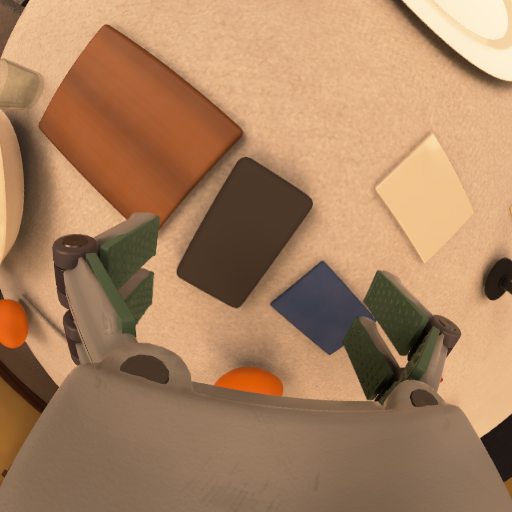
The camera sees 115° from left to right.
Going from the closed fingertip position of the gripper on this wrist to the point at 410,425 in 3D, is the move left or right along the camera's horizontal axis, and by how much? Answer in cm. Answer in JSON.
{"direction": "right", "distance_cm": 2.4}

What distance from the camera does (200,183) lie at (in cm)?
24.1

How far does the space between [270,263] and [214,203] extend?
0.078 m

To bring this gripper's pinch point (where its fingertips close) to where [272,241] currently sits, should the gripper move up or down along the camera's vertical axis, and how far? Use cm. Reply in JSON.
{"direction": "up", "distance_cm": 3.0}

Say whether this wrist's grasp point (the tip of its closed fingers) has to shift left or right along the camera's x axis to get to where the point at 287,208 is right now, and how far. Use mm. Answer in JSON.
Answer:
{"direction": "right", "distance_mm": 25}

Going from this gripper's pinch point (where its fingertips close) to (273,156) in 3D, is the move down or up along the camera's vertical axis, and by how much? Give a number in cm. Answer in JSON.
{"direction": "up", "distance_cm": 11.1}

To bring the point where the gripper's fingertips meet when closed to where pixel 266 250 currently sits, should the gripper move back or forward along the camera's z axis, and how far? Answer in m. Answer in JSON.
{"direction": "forward", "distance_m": 0.109}

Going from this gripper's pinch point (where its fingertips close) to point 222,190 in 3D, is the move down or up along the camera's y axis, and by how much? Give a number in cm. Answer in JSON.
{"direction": "up", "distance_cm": 7.5}

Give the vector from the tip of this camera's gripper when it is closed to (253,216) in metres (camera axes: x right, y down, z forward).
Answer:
(-0.005, -0.052, 0.097)

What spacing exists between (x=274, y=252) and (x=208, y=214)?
7.1 centimetres

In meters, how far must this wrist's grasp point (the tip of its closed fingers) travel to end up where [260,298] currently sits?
0.164

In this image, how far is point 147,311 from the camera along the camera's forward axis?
30.3cm

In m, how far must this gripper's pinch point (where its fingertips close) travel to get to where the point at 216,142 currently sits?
0.153

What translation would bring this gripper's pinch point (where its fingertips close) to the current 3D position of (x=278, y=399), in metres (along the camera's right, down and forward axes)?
(0.001, 0.010, -0.087)

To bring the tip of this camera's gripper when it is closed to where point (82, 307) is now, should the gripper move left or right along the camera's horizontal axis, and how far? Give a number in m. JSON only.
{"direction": "left", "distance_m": 0.045}

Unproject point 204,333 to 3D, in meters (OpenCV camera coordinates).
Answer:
(-0.066, 0.100, 0.312)

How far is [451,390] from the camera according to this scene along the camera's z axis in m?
0.373

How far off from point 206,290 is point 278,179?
13.1 centimetres

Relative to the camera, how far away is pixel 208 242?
236 mm

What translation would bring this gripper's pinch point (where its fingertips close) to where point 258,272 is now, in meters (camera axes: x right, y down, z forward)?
(-0.001, -0.001, 0.118)
